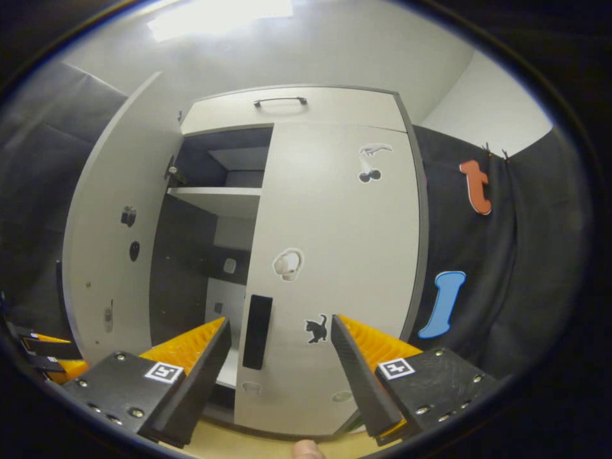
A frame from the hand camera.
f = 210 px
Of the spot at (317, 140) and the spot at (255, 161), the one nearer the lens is the spot at (317, 140).
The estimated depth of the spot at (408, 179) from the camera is thirty-one centimetres.
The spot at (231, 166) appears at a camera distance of sixty centimetres.
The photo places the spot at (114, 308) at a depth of twenty-one centimetres.
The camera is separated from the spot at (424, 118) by one hundred fifty centimetres.
